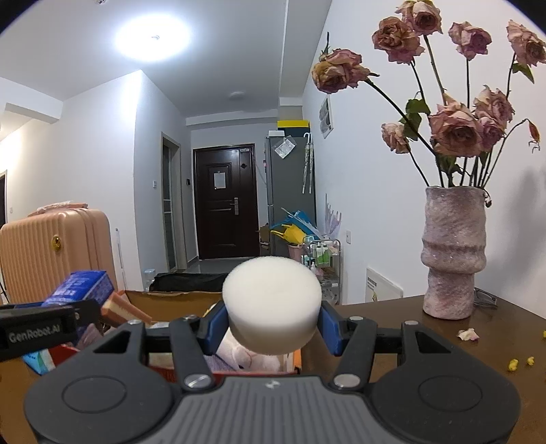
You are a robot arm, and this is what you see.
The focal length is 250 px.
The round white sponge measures five centimetres across.
